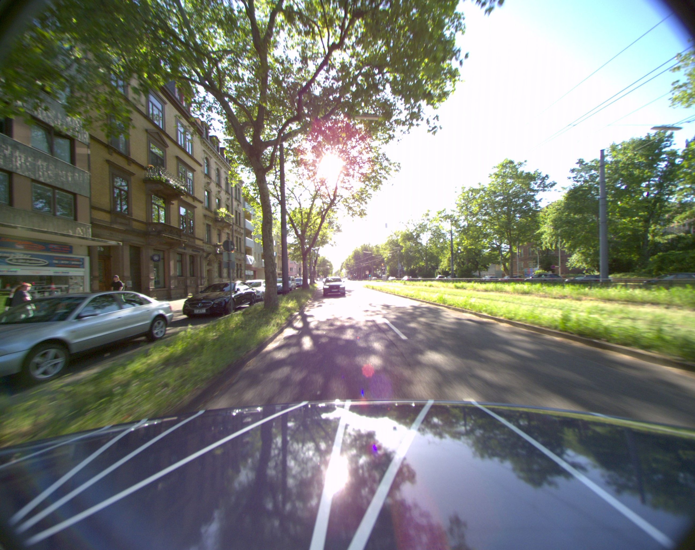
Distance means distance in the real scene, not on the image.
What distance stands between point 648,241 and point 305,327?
62.6 metres

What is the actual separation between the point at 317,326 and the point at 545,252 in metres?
67.0

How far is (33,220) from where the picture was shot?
1041cm

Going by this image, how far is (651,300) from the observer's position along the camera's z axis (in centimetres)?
911

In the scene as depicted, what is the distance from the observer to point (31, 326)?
5.06m

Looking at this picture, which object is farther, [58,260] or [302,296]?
[302,296]

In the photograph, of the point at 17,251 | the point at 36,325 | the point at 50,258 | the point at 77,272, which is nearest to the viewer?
the point at 36,325

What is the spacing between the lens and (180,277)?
21.3 m

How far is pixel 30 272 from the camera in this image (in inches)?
410

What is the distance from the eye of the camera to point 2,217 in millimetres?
9429

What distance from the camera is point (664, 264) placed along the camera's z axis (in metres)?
28.4

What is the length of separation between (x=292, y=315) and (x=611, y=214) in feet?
102

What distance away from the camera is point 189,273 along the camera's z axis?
22.4 meters

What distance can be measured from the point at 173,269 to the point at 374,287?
19129 mm

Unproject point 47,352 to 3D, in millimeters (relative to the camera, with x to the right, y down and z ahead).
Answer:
(-5172, 1284, 4192)

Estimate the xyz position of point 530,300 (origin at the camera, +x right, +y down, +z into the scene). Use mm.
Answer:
(9250, 1139, 12437)

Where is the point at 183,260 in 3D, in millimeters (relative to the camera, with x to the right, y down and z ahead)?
(-14786, -1492, 21741)

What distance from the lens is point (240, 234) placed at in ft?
113

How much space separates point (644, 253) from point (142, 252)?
196ft

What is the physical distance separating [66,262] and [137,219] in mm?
5594

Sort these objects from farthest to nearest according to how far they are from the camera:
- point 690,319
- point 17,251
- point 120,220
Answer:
point 120,220
point 17,251
point 690,319

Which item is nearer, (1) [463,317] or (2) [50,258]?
(1) [463,317]

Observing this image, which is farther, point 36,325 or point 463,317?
point 463,317
